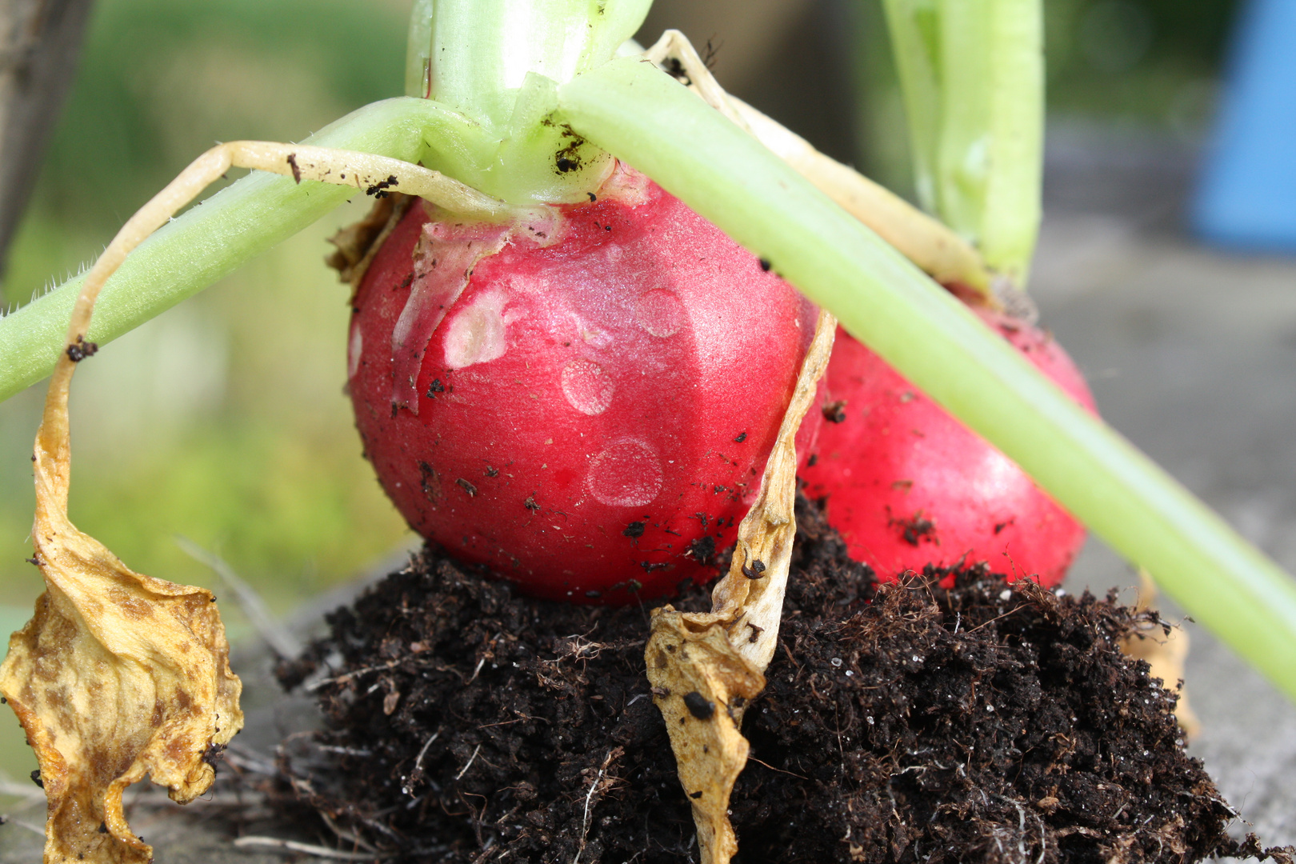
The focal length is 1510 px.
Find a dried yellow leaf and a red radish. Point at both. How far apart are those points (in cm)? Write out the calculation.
Dried yellow leaf: at (1162, 656), depth ≈ 11.5 cm
Red radish: at (574, 390), depth ≈ 8.8 cm
Difference in the image plane ≈ 4.8 cm
Depth difference = 11.5 - 8.8 = 2.7 cm
Total distance = sqrt(difference in the image plane^2 + depth difference^2) = sqrt(4.8^2 + 2.7^2) = 5.5 cm
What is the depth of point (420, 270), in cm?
9.2
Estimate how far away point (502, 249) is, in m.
0.090
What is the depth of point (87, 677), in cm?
8.8
